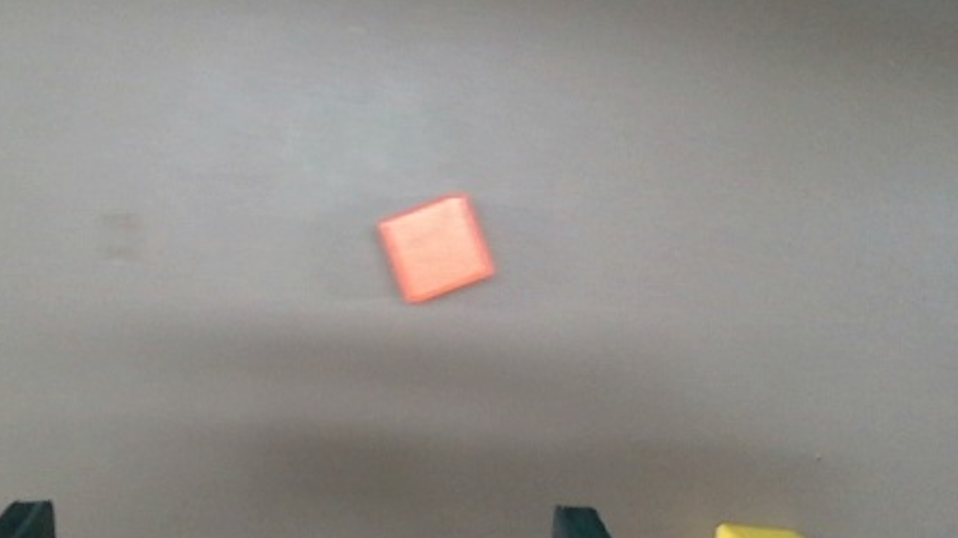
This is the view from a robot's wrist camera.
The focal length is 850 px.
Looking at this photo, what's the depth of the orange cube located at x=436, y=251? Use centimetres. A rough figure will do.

It's 48 centimetres away.

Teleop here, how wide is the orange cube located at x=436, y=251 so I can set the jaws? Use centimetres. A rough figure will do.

About 5 centimetres, judging by the image.

